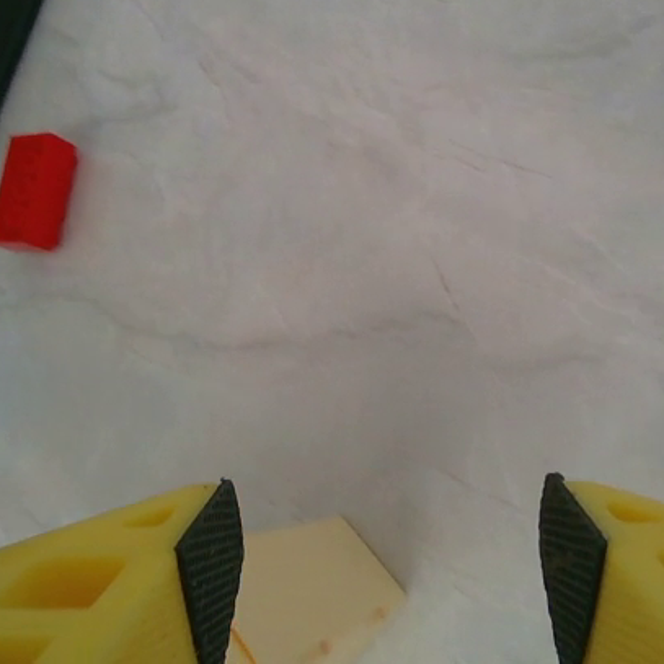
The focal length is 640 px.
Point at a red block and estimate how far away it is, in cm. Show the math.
Position in the image: (33, 198)
Edges: (21, 248), (48, 135)
Size in the image = sqrt((48 - 21)**2 + (248 - 135)**2) = 116 px
Actual size ~ 6.4 cm
Depth = focal length * actual size / size in the image = 640 * 6.4 / 116 = 35.3 cm
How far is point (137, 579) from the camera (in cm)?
6.3
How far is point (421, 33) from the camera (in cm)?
30.5
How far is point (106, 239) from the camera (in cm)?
34.7
